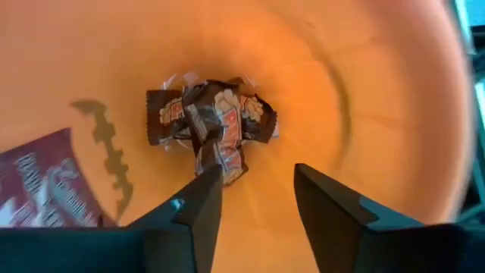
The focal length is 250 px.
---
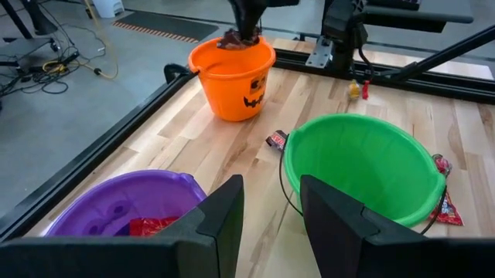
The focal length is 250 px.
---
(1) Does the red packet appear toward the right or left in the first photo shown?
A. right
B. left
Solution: B
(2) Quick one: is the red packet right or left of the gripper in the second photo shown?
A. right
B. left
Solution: B
